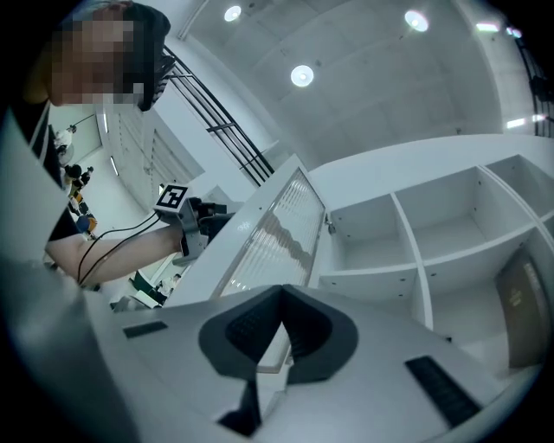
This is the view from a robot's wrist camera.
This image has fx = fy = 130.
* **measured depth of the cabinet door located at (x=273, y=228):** 29 cm
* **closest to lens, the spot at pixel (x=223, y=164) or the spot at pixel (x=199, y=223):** The spot at pixel (x=199, y=223)
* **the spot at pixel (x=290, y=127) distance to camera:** 341 cm
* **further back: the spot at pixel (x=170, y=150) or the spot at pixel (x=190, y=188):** The spot at pixel (x=170, y=150)
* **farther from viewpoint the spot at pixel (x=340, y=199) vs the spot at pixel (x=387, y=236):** The spot at pixel (x=340, y=199)
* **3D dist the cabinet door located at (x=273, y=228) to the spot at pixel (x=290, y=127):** 419 cm
